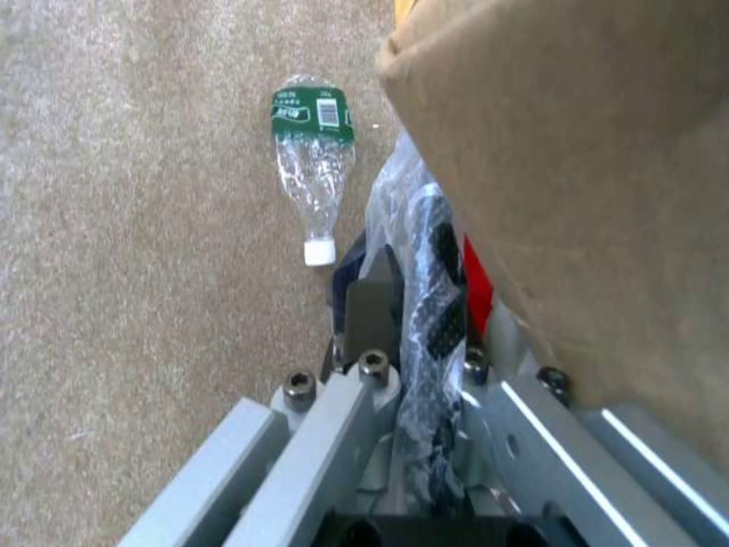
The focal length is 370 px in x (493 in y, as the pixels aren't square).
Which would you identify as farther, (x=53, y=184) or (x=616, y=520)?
(x=53, y=184)

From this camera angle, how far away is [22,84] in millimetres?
347

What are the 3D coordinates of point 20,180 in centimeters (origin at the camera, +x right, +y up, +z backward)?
(-31.1, 6.4, -33.2)

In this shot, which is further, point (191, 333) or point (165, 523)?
point (191, 333)

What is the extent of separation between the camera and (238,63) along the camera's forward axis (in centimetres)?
41.7

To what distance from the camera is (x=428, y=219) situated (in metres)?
0.119

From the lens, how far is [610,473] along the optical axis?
0.068m

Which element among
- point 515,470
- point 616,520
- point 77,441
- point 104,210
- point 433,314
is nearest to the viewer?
point 616,520

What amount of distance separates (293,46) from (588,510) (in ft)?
1.516

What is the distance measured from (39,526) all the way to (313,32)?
0.452 m

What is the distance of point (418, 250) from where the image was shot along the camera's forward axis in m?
0.117

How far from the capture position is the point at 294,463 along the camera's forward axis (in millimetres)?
71

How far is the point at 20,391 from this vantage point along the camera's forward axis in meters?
0.303

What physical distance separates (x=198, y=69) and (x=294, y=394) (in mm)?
396

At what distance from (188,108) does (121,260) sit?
13.8cm

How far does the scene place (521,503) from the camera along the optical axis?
86 mm

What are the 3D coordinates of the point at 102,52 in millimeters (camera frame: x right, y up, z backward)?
(-267, 171, -375)

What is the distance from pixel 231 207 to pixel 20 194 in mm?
180

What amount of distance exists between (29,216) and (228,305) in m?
0.182

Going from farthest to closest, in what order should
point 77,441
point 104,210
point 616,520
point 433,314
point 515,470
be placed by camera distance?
point 104,210 → point 77,441 → point 433,314 → point 515,470 → point 616,520

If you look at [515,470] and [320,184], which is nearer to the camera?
[515,470]

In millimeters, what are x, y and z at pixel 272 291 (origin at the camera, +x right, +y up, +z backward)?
(-94, -13, -381)

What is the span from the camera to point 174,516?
0.063m
